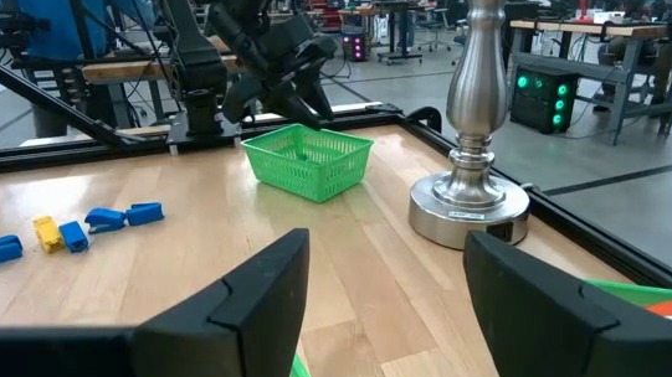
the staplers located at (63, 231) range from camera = 43.4 cm
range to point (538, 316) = 7.1 cm
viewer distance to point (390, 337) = 29.9 cm
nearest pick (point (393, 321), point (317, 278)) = point (393, 321)
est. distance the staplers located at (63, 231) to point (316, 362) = 32.0 cm
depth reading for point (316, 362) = 28.3 cm
